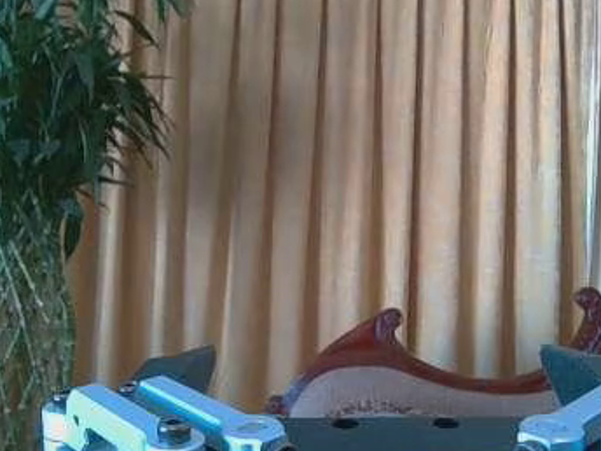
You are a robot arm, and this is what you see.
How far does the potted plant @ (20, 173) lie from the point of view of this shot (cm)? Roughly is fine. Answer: Its depth is about 190 centimetres.
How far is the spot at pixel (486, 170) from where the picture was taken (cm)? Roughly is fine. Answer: Its depth is about 246 centimetres.
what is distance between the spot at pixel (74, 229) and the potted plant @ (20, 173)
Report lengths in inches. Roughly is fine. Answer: Around 11 inches.
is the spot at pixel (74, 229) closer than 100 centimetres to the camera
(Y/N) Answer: N
